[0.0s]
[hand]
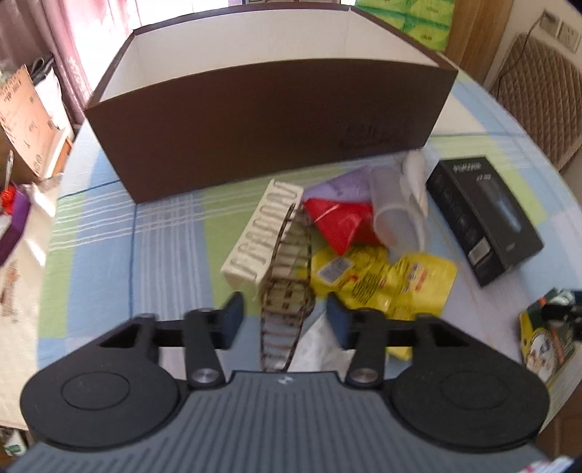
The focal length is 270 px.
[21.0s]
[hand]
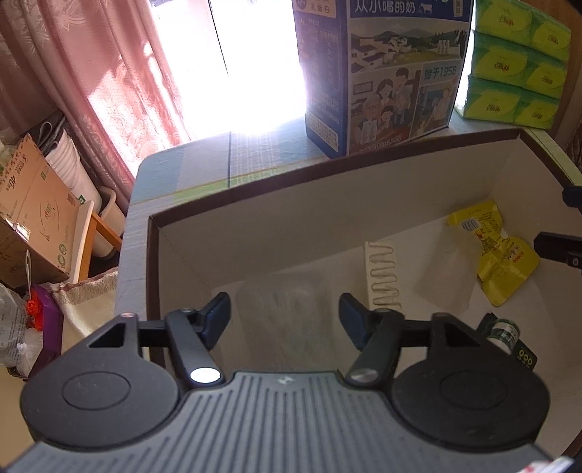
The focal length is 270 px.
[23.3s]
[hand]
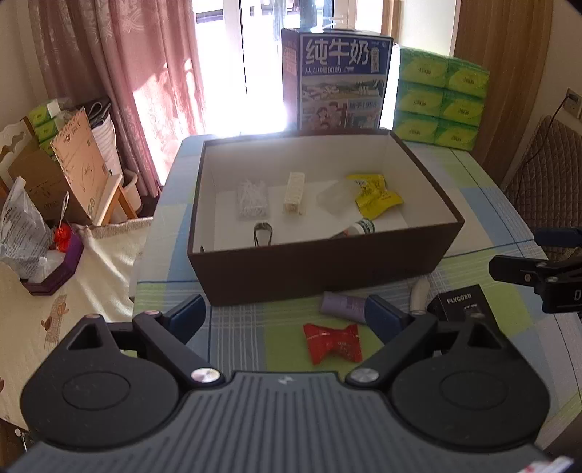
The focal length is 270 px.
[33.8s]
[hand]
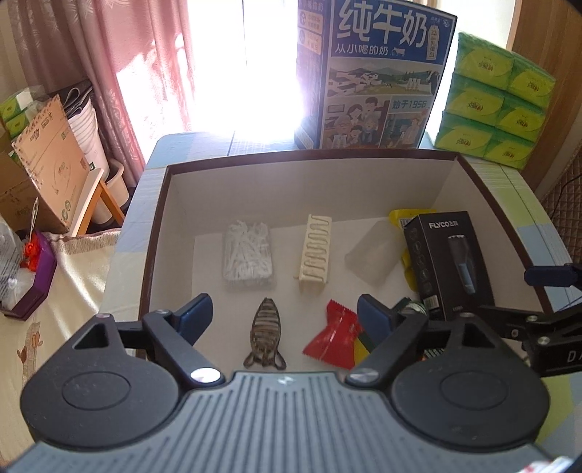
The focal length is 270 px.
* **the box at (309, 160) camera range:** 11 inches
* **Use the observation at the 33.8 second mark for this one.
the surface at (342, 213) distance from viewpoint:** 14 inches
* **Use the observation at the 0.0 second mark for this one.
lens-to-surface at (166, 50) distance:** 12 inches
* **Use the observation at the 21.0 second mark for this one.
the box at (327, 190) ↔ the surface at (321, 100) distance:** 6 inches
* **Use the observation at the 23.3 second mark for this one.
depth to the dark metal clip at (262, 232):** 17 inches
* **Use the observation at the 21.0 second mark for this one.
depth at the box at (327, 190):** 7 inches
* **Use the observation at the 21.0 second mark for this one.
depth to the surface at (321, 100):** 11 inches
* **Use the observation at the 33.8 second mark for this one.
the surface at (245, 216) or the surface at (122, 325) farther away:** the surface at (245, 216)
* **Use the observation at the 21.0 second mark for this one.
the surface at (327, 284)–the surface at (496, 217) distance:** 8 inches
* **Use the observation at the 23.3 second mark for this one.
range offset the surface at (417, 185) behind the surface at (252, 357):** 4 inches
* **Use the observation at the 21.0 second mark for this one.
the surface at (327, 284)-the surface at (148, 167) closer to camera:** the surface at (327, 284)
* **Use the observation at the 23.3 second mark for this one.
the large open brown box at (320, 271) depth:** 13 inches
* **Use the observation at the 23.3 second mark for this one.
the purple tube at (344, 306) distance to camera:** 13 inches
